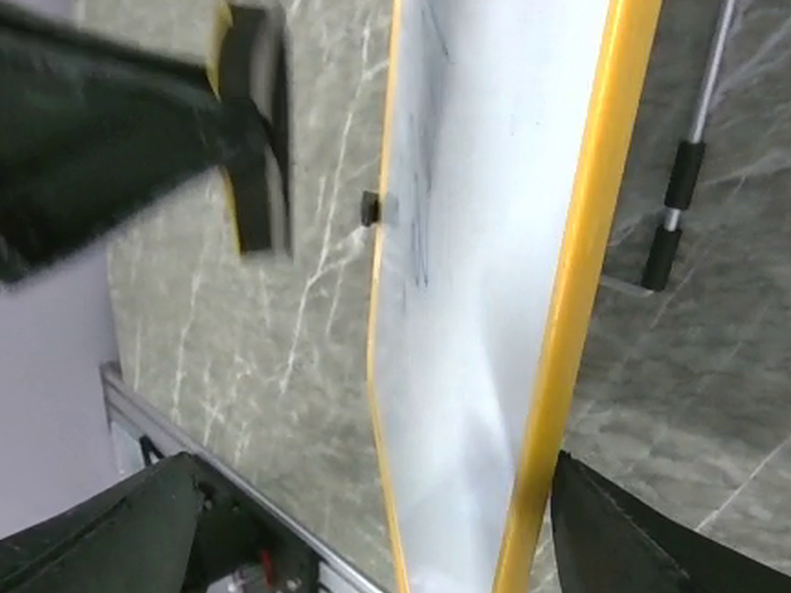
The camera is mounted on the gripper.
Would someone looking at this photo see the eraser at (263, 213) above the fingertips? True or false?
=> True.
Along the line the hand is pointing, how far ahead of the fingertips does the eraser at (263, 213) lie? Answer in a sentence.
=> Along where the gripper points, the separation between its tips and the eraser at (263, 213) is 9.8 cm.
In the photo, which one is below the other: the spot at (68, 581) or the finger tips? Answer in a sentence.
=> In the photo, the spot at (68, 581) is below the finger tips.
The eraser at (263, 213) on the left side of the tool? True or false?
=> True.
